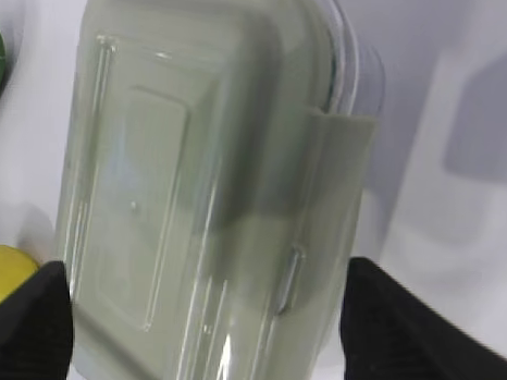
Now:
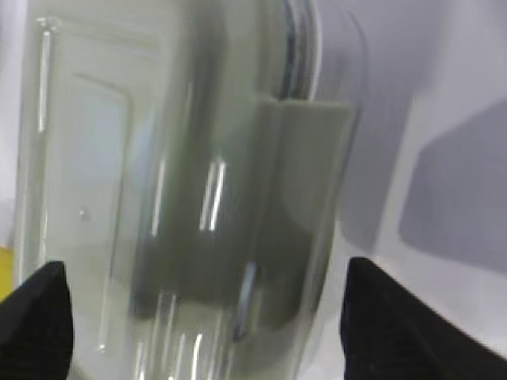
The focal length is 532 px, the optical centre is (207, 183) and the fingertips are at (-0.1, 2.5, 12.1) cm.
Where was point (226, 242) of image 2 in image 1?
[274, 229]
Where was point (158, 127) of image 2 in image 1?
[216, 134]
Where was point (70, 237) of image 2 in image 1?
[120, 226]
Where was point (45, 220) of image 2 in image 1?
[94, 213]
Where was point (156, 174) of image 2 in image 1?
[212, 173]
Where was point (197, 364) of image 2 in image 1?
[242, 336]
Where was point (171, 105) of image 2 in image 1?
[229, 115]
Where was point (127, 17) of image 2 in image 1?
[189, 41]
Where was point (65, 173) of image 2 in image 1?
[118, 171]
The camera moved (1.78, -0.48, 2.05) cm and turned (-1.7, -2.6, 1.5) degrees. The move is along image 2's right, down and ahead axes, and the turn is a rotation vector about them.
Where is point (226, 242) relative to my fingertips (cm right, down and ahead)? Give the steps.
Match in image 1: (274, 229)
Lens distortion: small
With the camera's turn undone = (274, 229) rotated by (1.7, 2.6, -1.5) degrees = (299, 211)
Disparity in x = 299 - 226 = 73 px
Pixels from centre = 299 - 207 = 92 px
Depth = (focal length * move right - pixels from centre * move ahead) / disparity = (532 * 1.78 - 92 * 2.05) / 73 = (946.96 - 188.6) / 73 = 758.36 / 73 = 10.4 cm
Right of the camera = (x - centre x) * depth / focal length = (226 - 207) * 10.4 / 532 = 0.4 cm
Down from the camera = (y - centre y) * depth / focal length = (242 - 183) * 10.4 / 532 = 1.2 cm
From the fingertips = (right, down, depth) - fingertips = (0.4, 1.2, 10.4) - (-0.1, 2.5, 12.1) = (0.5, -1.3, -1.7) cm
Between the fingers? no
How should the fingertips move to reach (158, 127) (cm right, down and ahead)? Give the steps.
Match in image 1: (216, 134)
Lens distortion: small
With the camera's turn undone = (216, 134) rotated by (1.7, 2.6, -1.5) degrees = (239, 117)
Disparity in x = 239 - 158 = 81 px
Pixels from centre = 239 - 207 = 32 px
Depth = (focal length * move right - pixels from centre * move ahead) / disparity = (532 * 1.78 - 32 * 2.05) / 81 = (946.96 - 65.6) / 81 = 881.36 / 81 = 10.9 cm
Right of the camera = (x - centre x) * depth / focal length = (158 - 207) * 10.9 / 532 = -1.0 cm
Down from the camera = (y - centre y) * depth / focal length = (127 - 183) * 10.9 / 532 = -1.1 cm
From the fingertips = (right, down, depth) - fingertips = (-1.0, -1.1, 10.9) - (-0.1, 2.5, 12.1) = (-0.9, -3.6, -1.2) cm
Between the fingers? no
